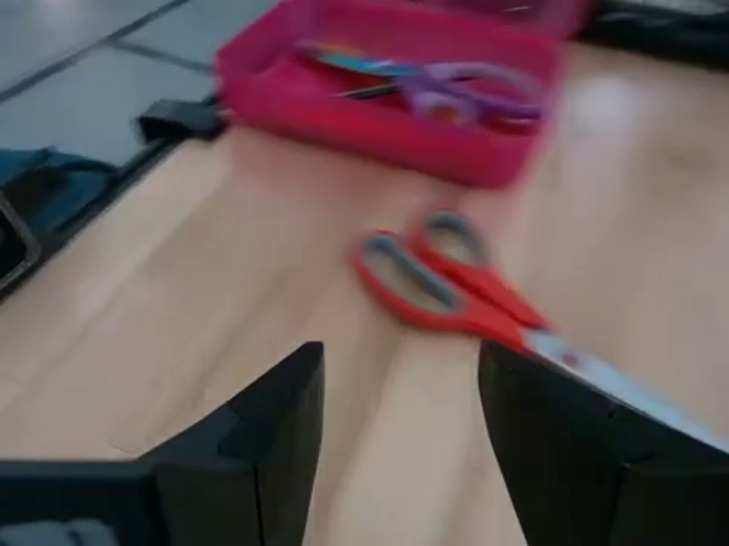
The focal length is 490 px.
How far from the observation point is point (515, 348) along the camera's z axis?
222 millimetres

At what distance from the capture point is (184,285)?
0.793 ft

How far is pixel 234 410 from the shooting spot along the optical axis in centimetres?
7.1

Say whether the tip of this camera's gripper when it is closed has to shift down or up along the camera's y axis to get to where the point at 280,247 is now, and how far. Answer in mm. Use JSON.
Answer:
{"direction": "up", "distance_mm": 32}

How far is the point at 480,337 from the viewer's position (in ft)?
0.76

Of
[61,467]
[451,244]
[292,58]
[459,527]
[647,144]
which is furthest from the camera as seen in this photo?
[292,58]

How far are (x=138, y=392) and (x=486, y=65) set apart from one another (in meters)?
0.31

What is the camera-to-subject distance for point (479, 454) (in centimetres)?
19.5

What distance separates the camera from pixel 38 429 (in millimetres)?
190

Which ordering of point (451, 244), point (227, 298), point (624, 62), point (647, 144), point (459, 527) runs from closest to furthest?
point (459, 527) → point (227, 298) → point (451, 244) → point (647, 144) → point (624, 62)

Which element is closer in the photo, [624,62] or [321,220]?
[321,220]

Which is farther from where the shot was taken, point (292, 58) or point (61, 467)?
point (292, 58)

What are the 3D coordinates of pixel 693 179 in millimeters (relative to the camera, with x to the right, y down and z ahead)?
(213, -61, 321)

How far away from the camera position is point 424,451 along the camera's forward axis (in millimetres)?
194

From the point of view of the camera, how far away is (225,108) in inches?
12.77

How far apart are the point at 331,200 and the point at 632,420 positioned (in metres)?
0.23

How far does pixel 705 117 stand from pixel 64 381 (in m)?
0.45

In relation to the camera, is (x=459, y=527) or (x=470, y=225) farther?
(x=470, y=225)

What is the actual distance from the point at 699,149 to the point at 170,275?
355 millimetres

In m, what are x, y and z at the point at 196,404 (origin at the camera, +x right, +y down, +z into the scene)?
(-0.070, 0.055, 0.201)

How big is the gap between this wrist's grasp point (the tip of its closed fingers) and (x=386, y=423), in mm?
101

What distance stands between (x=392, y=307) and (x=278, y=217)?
89 mm

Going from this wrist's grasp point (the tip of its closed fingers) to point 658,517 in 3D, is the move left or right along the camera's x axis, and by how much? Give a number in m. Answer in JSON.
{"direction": "right", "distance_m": 0.024}

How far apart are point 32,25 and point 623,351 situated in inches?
100.91

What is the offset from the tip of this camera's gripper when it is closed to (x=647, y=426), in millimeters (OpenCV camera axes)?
(31, 2, -42)

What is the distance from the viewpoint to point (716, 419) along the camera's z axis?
211 mm

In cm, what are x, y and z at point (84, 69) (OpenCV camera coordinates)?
(-106.9, -77.9, 183.4)
